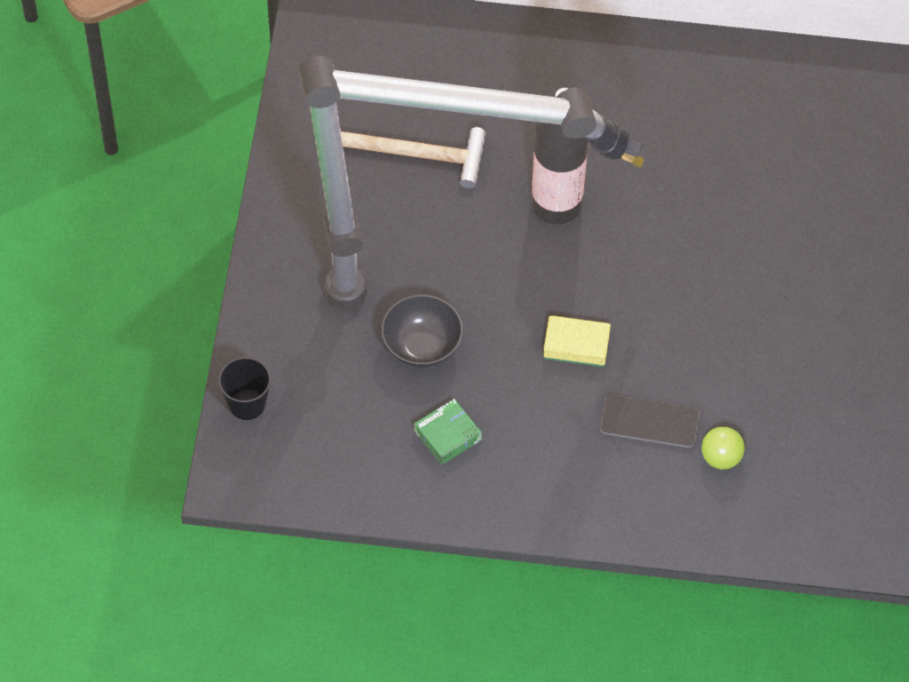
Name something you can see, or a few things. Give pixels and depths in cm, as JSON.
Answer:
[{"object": "bottle", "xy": [557, 173], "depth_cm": 470.7}, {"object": "box", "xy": [447, 432], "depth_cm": 459.4}]

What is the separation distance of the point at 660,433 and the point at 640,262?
0.34 m

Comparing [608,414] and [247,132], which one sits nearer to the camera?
[608,414]

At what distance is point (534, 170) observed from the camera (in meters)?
4.75

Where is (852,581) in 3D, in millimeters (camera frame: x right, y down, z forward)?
(630, 380, 4495)

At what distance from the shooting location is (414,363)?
463.4cm

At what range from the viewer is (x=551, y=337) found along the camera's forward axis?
4682mm

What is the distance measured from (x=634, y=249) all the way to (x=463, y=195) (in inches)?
12.12

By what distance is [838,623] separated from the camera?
17.013 ft

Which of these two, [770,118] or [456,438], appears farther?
[770,118]

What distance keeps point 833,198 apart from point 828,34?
34.8 cm

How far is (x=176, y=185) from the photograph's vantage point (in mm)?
5666

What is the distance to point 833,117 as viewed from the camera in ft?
16.27

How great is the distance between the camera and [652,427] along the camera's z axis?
4.62 m

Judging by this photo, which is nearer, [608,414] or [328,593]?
[608,414]

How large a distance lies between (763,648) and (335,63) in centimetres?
131.0

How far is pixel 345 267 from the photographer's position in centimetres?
465.7

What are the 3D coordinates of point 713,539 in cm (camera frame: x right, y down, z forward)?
(41.3, 31.7, 453.0)
